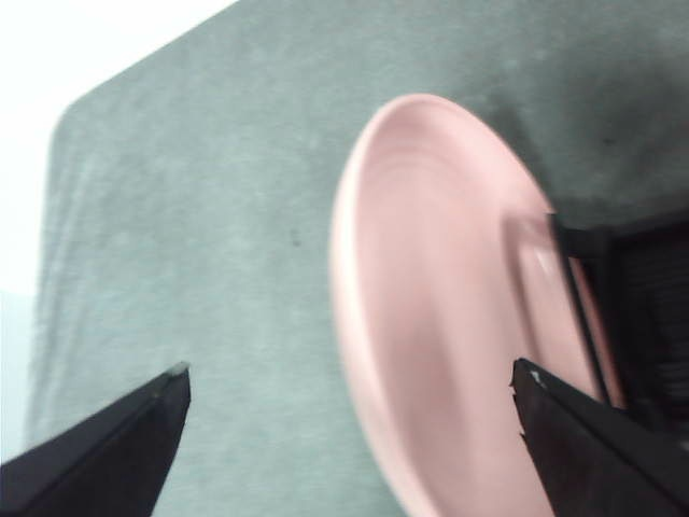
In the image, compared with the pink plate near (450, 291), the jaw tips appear lower.
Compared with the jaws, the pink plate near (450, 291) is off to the right.
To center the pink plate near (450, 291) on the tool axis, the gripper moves 4.5 cm right and 2.3 cm down.
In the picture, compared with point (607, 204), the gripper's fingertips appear lower.
